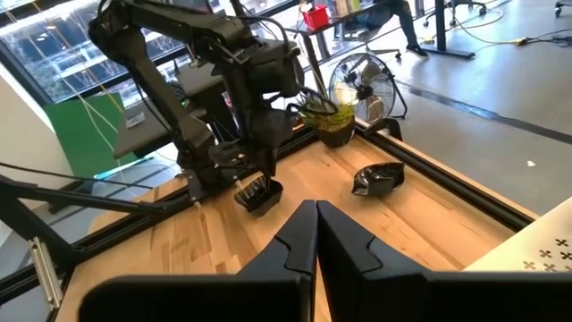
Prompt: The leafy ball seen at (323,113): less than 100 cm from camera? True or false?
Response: true

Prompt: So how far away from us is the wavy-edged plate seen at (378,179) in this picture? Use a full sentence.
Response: The camera's distance to the wavy-edged plate seen at (378,179) comes out to 51.6 cm.

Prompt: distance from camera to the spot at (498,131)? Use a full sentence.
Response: The spot at (498,131) is at a depth of 183.3 cm.

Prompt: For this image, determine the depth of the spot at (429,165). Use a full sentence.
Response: From where the picture was taken, the spot at (429,165) is about 52.6 cm away.

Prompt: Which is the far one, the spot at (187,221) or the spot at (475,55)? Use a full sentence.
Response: In this photo, of the spot at (187,221) and the spot at (475,55), the more distant one is the spot at (475,55).

